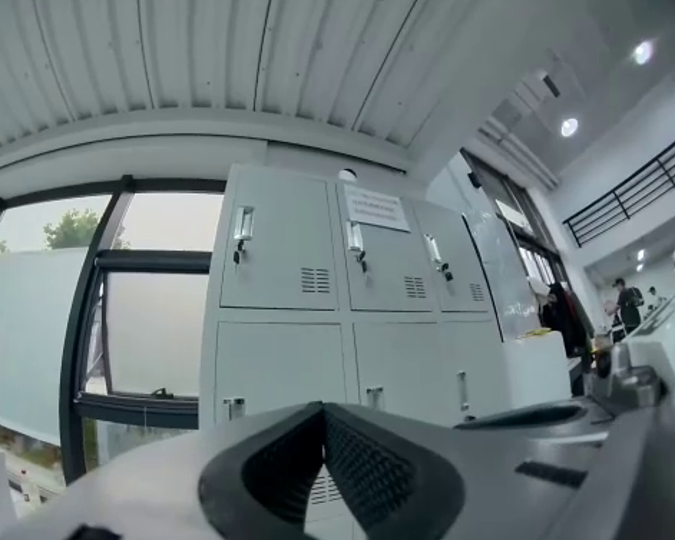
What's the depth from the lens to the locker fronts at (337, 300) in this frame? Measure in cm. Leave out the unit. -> 50.0
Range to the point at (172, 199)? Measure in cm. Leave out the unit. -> 129.7
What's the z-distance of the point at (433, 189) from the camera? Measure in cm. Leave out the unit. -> 183.6
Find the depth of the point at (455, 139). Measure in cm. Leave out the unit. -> 139.1
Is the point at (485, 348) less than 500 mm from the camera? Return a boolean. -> false
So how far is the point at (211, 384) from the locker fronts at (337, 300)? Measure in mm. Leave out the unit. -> 322
